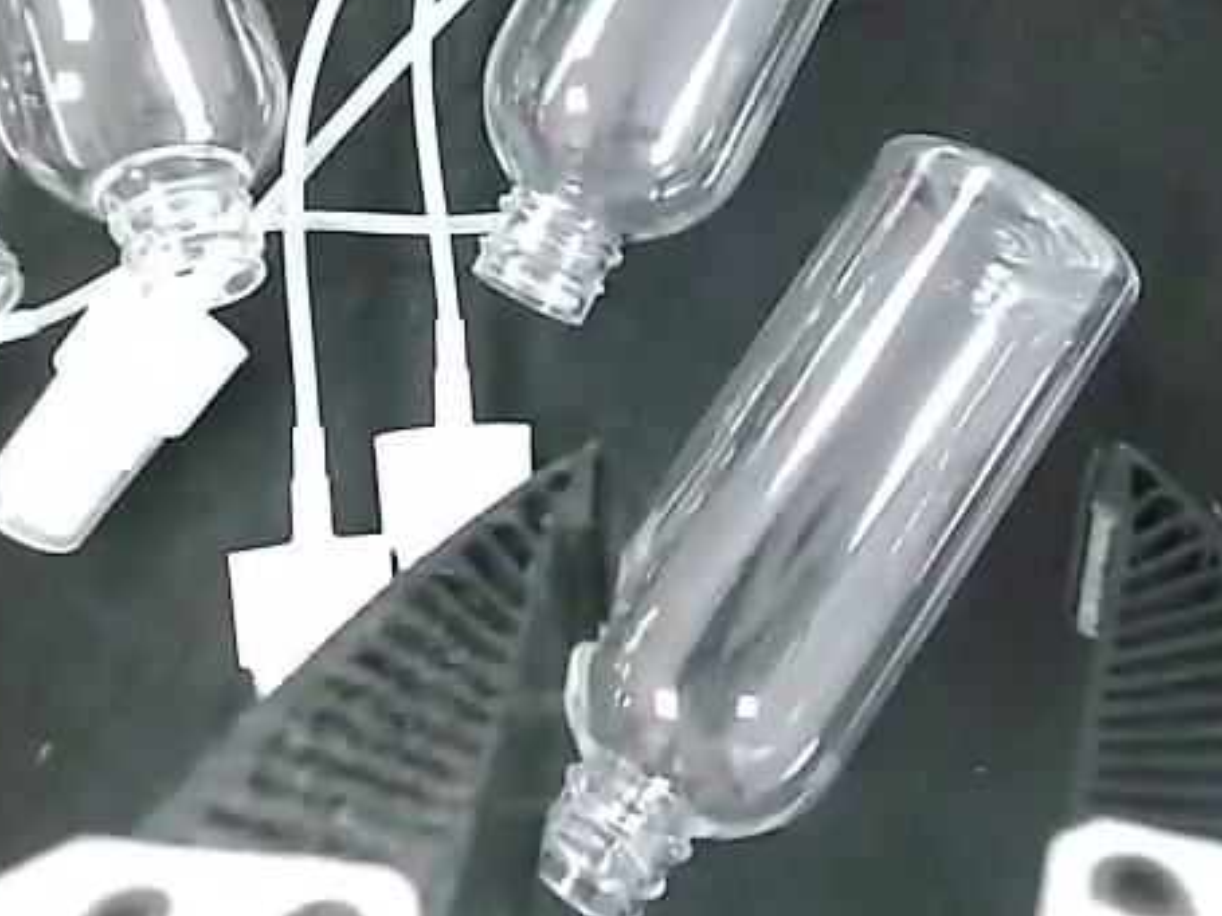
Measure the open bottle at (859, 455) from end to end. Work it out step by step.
True span ≈ 11.0 cm
Endpoints: (572, 903), (1038, 178)
Span in the image = √((1038 - 572)² + (903 - 178)²) = 862 px
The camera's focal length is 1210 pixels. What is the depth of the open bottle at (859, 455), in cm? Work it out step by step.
Depth = focal length × true span / span in the image = 1210 × 11.0 / 862 = 15.4 cm
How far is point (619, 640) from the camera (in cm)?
15.7
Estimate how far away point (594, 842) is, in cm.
15.5
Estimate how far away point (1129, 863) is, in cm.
7.7
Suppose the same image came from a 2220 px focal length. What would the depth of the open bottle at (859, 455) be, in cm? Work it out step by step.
Depth = focal length × true span / span in the image = 2220 × 11.0 / 862 = 28.3 cm
